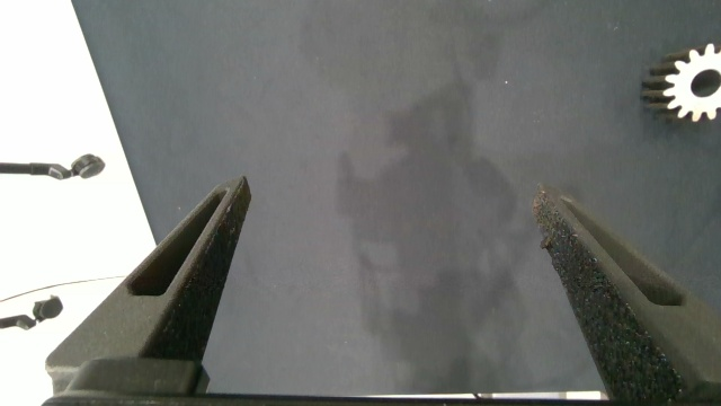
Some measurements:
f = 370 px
Prompt: Taking 0.6 m as the threshold, is the point at (370, 100) beyond it from the camera?
Response: Nope

Prompt: how far away is the point at (702, 317) from the point at (667, 38)
[m]
Response: 0.231

Prompt: Estimate, in the real 3D scene, the distance from the point at (564, 184) to the point at (322, 387). [m]
Response: 0.280

Prompt: distance camera the point at (702, 317)
[m]
Response: 0.074

Prompt: Could you estimate how far the point at (667, 38) is from the camera? [m]
Response: 0.225

Prompt: Assess if the point at (564, 184) is at a larger distance from the camera than the point at (312, 224).
Response: Nope

Prompt: i need the depth for the point at (322, 387)
[m]
Response: 0.352

Prompt: Any idea how far the point at (312, 224) is from the point at (370, 100)? [m]
Response: 0.111

